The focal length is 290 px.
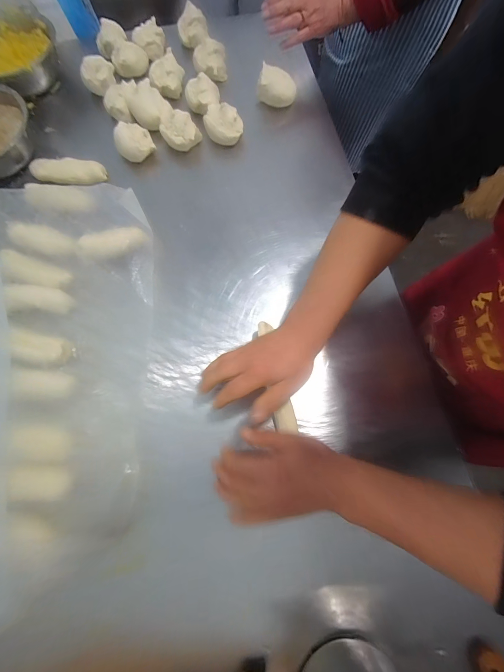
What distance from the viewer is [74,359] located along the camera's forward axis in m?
0.445

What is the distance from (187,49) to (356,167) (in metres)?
0.572

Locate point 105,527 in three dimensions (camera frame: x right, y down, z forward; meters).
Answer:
(-0.198, 0.256, 0.389)

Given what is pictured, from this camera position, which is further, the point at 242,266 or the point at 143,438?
the point at 242,266

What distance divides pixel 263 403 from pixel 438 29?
0.895 m

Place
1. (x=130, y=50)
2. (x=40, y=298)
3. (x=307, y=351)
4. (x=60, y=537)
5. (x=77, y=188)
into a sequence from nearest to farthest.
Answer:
1. (x=307, y=351)
2. (x=60, y=537)
3. (x=40, y=298)
4. (x=77, y=188)
5. (x=130, y=50)

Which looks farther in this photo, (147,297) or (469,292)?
(147,297)

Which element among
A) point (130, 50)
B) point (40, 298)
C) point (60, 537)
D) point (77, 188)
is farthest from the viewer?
point (130, 50)

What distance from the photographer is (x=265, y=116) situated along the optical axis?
651 mm

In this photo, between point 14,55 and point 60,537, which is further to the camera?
point 14,55

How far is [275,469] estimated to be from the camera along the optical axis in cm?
31.9

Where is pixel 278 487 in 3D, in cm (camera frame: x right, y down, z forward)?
(2.7, 16.0, 31.1)

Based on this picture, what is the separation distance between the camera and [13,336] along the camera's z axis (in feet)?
1.414

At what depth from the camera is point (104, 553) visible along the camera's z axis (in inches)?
15.31

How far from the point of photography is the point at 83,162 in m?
0.522

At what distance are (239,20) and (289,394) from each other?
0.922 meters

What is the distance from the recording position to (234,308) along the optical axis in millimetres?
488

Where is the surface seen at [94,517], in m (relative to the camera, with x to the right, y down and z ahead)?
(-0.210, 0.239, 0.384)

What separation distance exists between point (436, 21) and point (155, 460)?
3.366ft

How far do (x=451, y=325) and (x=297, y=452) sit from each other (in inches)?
11.44

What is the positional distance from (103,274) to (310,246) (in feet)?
1.170

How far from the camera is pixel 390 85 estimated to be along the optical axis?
72.4 cm

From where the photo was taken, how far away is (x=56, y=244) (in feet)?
1.587
